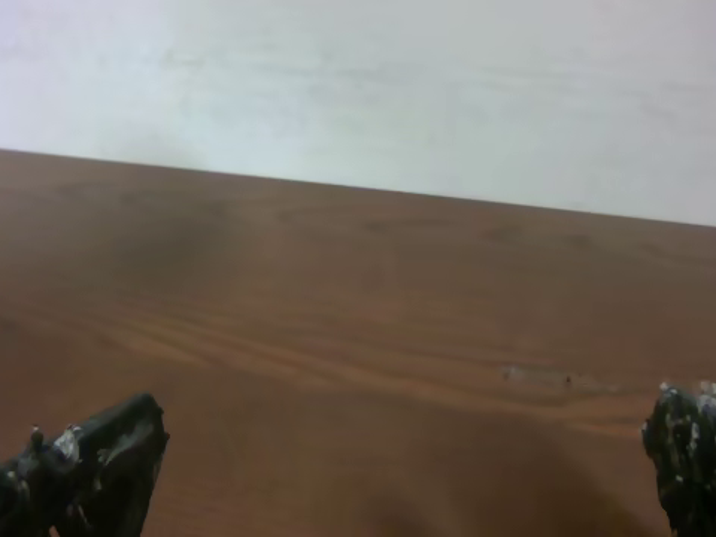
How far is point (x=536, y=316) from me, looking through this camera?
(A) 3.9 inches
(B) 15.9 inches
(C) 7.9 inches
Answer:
B
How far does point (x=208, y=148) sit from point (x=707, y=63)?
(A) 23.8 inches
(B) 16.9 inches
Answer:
A
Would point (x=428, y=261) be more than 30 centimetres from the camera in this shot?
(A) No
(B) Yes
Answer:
B
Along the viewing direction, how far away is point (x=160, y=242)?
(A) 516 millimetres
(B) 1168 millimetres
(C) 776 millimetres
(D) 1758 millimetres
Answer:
A
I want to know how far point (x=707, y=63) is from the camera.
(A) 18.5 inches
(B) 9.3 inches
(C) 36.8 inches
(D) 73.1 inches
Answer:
A
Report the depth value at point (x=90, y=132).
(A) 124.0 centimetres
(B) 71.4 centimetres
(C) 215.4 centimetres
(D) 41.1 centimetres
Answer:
B
